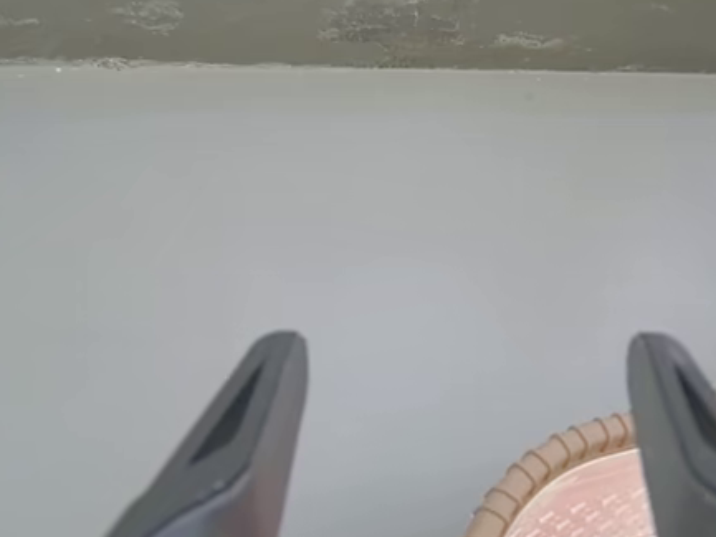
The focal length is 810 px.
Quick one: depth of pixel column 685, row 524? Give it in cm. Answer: 8.2
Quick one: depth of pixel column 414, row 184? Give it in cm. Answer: 45.1
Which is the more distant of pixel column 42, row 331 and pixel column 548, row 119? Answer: pixel column 548, row 119
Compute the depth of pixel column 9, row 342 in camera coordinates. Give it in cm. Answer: 36.2
